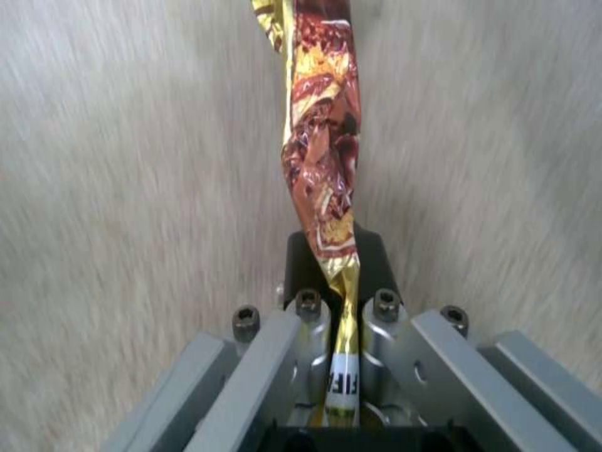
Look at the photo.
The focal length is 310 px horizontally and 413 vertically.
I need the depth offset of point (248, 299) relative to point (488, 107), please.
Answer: -3.4 centimeters.
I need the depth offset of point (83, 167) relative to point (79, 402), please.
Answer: 2.4 centimeters.
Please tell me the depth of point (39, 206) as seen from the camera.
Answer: 14.9 centimeters.
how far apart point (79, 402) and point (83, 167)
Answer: 8.5 centimeters.
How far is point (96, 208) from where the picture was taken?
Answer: 15.1 centimeters.
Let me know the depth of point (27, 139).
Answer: 15.7 centimeters.
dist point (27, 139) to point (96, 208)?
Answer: 4.9 centimeters.
